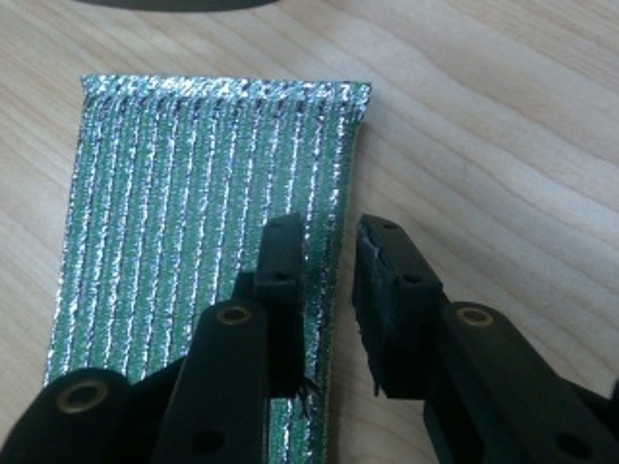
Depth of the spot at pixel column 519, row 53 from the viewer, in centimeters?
13.0cm.
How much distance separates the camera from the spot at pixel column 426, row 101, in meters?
0.132m.
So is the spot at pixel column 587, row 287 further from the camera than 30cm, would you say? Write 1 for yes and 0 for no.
0
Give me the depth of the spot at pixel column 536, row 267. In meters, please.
0.124m.
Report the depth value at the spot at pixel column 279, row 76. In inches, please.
5.4in.
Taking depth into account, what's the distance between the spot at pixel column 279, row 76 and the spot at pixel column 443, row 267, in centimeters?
8.0cm.
